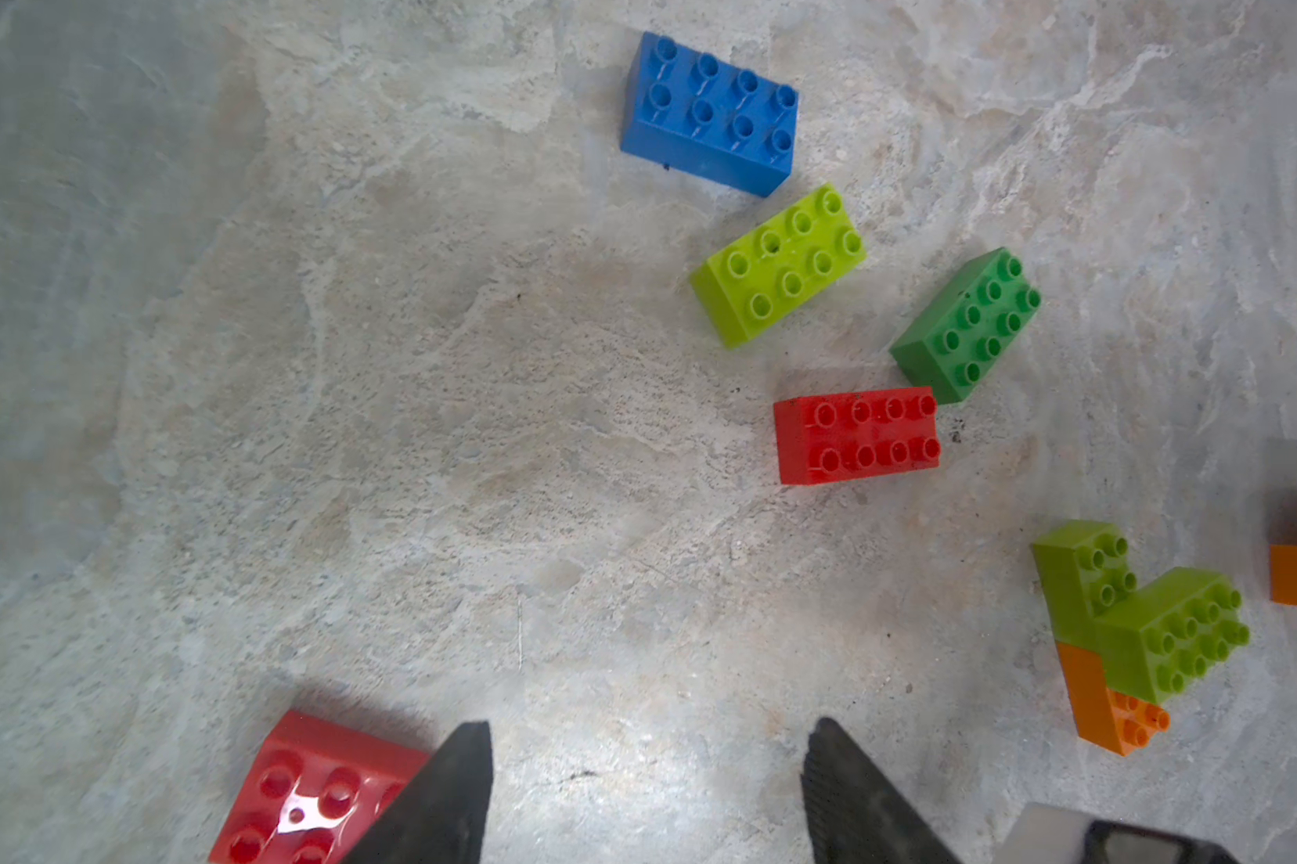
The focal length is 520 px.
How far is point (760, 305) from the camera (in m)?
0.189
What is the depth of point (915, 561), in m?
0.226
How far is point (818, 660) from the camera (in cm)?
20.9
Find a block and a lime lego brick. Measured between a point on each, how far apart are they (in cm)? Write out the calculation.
Block: at (708, 118), depth ≈ 18.5 cm
Lime lego brick: at (1173, 630), depth ≈ 21.9 cm
Gap across the image ≈ 26.9 cm
Depth gap = 21.9 - 18.5 = 3.4 cm
Total distance = √(gap across the image² + depth gap²) = √(26.9² + 3.4²) = 27.1 cm
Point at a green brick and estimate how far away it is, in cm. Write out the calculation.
Location: (803, 249)
Opposite edges: (707, 312), (851, 222)
Size in pixels = √((851 - 707)² + (312 - 222)²) = 170 px
Actual size ≈ 6.6 cm
Depth = focal length · actual size / size in pixels = 520 · 6.6 / 170 = 20.2 cm
